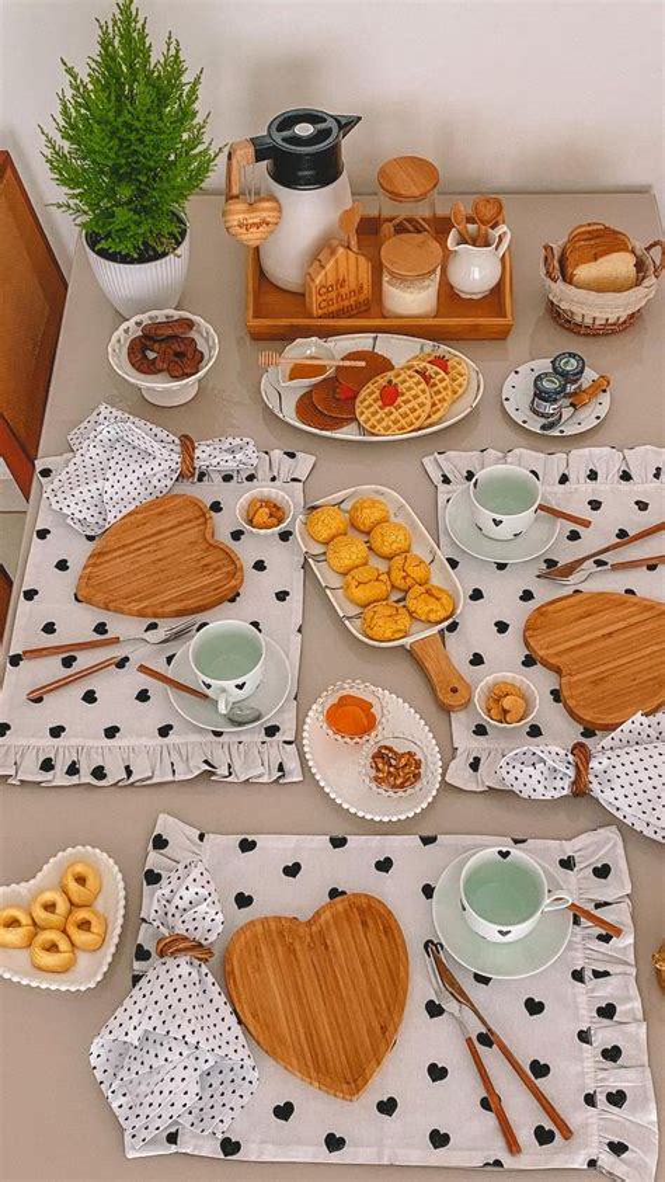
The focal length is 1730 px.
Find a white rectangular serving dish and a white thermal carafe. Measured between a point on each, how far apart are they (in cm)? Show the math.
White rectangular serving dish: at (417, 546), depth ≈ 208.3 cm
White thermal carafe: at (303, 190), depth ≈ 217.3 cm
Offset across the image ≈ 47.1 cm
Depth offset = 217.3 - 208.3 = 9.0 cm
Total distance = √(offset across the image² + depth offset²) = √(47.1² + 9.0²) = 48.0 cm
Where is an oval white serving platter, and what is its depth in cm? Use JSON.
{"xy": [396, 355], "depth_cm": 227.2}
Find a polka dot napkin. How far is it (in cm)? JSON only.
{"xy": [177, 1031], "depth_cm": 172.1}
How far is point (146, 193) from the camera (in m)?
2.146
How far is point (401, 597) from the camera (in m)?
2.040
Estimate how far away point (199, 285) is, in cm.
238.4
